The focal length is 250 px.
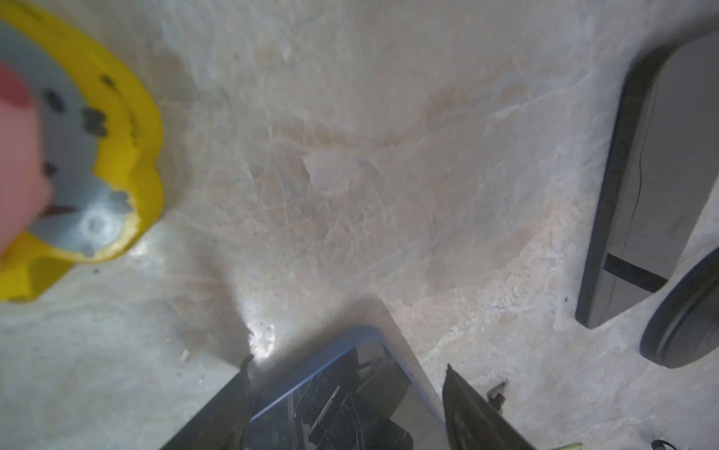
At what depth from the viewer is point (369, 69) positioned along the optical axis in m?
0.070

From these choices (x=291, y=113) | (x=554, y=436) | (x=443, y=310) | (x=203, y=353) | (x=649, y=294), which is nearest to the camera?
(x=291, y=113)

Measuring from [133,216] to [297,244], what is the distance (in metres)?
0.042

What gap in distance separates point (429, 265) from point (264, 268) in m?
0.065

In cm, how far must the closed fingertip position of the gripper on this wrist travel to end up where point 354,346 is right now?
1.0

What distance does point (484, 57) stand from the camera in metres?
0.078

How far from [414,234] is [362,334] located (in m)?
0.043

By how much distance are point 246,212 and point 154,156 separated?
0.024 m

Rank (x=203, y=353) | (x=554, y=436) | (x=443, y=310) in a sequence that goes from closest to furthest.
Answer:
(x=203, y=353), (x=443, y=310), (x=554, y=436)

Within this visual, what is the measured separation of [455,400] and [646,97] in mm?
132

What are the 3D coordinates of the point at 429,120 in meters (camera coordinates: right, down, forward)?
(0.025, -0.034, 0.081)

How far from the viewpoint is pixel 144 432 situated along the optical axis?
94 mm

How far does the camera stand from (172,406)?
93 mm

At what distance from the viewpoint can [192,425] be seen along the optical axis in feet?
0.216

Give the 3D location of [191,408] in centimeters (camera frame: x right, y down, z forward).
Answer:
(-6.2, 6.3, 9.6)

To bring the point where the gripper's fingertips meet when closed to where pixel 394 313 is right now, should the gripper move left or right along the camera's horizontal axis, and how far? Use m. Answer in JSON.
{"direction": "right", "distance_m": 0.018}

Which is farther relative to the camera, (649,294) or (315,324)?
(649,294)

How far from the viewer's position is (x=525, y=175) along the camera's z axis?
0.333 feet

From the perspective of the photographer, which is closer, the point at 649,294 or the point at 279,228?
the point at 279,228

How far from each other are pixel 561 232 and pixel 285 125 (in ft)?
0.441

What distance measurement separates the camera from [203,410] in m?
0.071

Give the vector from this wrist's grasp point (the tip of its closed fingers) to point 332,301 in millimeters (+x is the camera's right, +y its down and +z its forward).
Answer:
(-8, -26, 1)

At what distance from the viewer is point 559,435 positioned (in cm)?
23.8

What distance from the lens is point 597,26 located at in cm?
8.5

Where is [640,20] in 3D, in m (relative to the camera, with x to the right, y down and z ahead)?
(0.103, -0.071, 0.090)

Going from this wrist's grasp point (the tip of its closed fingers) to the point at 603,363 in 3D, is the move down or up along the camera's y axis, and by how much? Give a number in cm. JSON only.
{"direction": "down", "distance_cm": 4.7}

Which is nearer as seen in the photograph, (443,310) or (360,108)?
(360,108)
